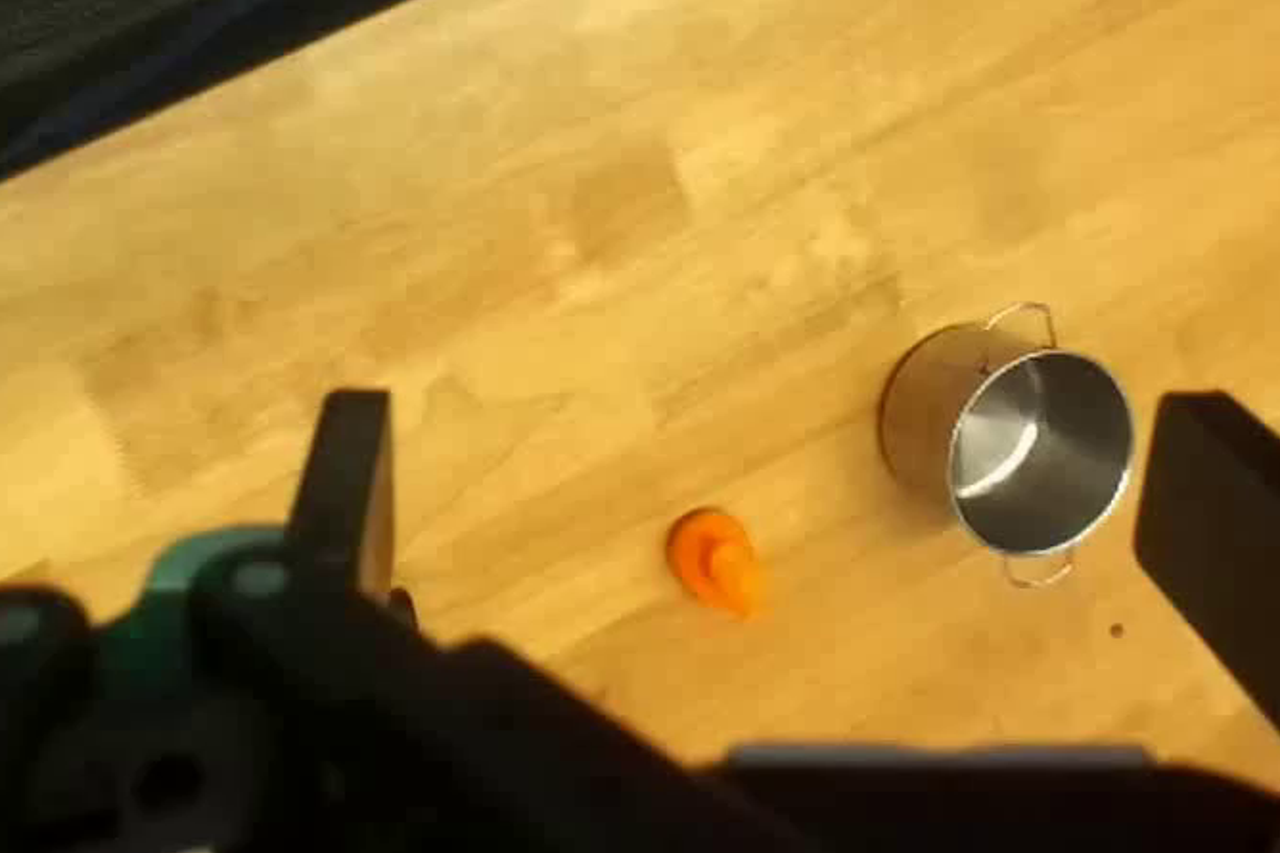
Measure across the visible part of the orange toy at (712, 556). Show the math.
Actual span ≈ 5.3 cm
Opposite edges: (677, 521), (760, 604)
Span in pixels = sqrt((760 - 677)^2 + (604 - 521)^2) = 117 px
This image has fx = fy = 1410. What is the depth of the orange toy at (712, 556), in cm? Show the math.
Depth = focal length * actual span / span in pixels = 1410 * 5.3 / 117 = 63.9 cm
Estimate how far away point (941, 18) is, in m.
0.636
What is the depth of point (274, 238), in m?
0.586
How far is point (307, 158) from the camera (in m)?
0.583
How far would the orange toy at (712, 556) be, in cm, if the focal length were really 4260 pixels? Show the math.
Depth = focal length * actual span / span in pixels = 4260 * 5.3 / 117 = 193.0 cm
